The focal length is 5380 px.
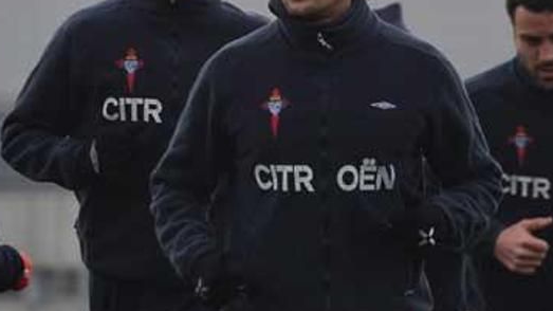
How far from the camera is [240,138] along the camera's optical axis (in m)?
14.0

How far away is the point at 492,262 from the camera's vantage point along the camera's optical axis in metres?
18.7

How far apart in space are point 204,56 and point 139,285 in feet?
2.56

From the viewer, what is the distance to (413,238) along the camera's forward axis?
45.3 feet

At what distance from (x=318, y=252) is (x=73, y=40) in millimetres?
3192

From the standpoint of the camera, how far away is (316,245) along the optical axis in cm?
1376

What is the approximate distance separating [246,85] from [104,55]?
2766 mm

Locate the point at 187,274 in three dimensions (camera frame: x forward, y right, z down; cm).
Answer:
(1369, -23, 30)

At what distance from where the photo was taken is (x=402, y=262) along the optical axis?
45.8 feet

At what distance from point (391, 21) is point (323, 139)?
16.7 ft

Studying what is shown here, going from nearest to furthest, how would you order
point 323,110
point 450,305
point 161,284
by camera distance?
point 323,110 < point 161,284 < point 450,305

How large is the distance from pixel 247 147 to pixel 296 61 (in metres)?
0.27

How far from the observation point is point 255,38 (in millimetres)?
14243

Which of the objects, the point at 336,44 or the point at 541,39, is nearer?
the point at 336,44

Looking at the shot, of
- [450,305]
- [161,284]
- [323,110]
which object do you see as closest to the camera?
[323,110]

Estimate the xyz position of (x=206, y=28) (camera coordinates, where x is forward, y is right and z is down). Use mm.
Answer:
(16985, -220, -403)

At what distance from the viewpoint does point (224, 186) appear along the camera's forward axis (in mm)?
14195

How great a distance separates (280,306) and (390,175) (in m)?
0.44

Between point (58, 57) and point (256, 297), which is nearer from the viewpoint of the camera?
point (256, 297)

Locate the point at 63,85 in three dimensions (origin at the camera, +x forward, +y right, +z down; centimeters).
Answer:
(1689, -67, -22)

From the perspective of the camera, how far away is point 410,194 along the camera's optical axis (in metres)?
14.0

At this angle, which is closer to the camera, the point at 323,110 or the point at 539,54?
the point at 323,110

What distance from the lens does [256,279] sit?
1385cm
